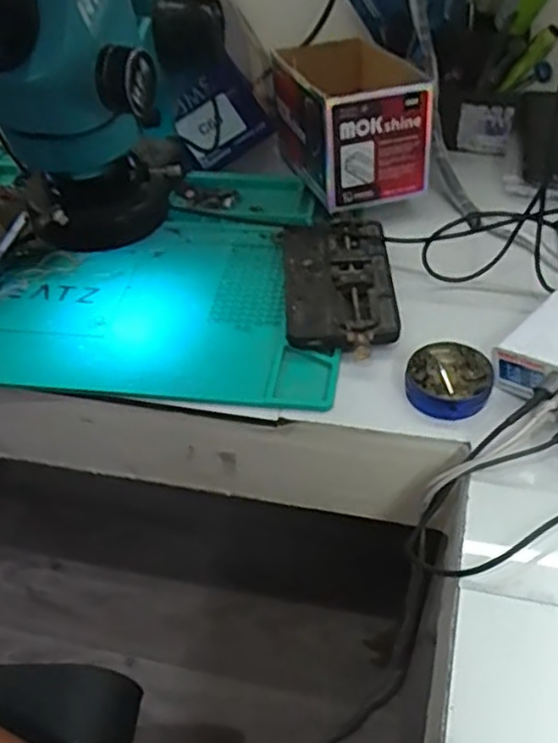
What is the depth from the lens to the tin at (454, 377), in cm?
49.9
